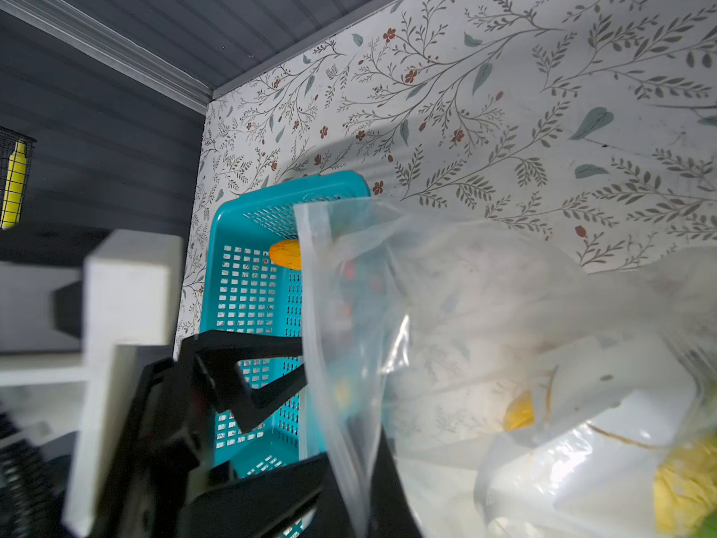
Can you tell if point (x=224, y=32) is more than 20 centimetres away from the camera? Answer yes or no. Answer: yes
